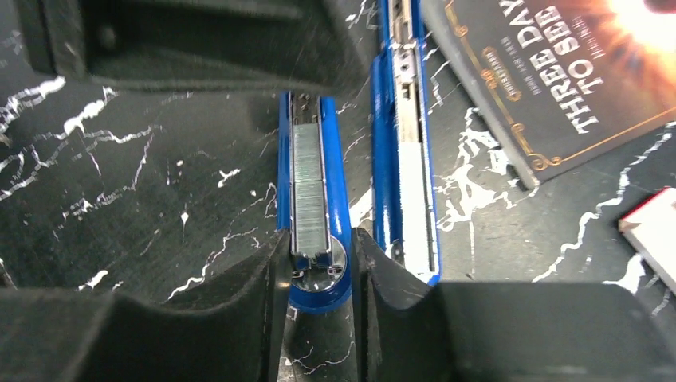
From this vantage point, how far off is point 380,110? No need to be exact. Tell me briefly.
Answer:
Point 380,110 appears at a camera distance of 21 centimeters.
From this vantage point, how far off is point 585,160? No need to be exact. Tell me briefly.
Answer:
Point 585,160 appears at a camera distance of 21 centimeters.
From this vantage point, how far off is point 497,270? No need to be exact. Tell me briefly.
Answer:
Point 497,270 appears at a camera distance of 20 centimeters.
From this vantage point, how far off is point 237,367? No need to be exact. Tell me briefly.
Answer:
Point 237,367 appears at a camera distance of 7 centimeters.
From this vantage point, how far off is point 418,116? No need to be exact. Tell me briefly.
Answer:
Point 418,116 appears at a camera distance of 19 centimeters.
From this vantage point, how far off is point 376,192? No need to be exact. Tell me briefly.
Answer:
Point 376,192 appears at a camera distance of 20 centimeters.
